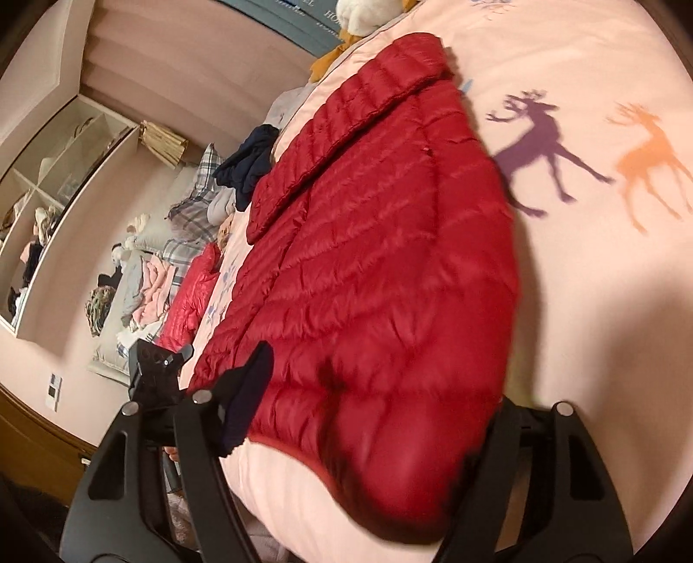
**Could you tell me how far apart the spot at pixel <400, 219> and the spot at pixel <193, 241> really are in meters? Reply in plain English.**
They're about 1.274 m apart.

**Could you tell me how far apart the spot at pixel <491, 318> and the spot at pixel <299, 54> really are in meters? Reply in plain English.**
They're about 1.544 m apart.

**Could you tell me how far apart the spot at pixel <460, 235> and the spot at pixel <306, 67> really are in meters? Reply in plain English.**
They're about 1.512 m apart.

**Which of the spot at pixel <266, 272> and the spot at pixel <306, 67> is at the greater distance from the camera? Reply in plain English.**
The spot at pixel <306, 67>, by depth.

**Which is at less depth: the spot at pixel <400, 219> or the spot at pixel <491, 318>? Reply in plain English.**
The spot at pixel <491, 318>, it seems.

**Depth-wise, the spot at pixel <460, 235> or the spot at pixel <193, 241>: which comes first? Reply in plain English.**
It looks like the spot at pixel <460, 235> is nearer.

**From the camera, how far is the spot at pixel <299, 54> in meters? Reply in plain English.**
It's roughly 1.030 m from the lens.

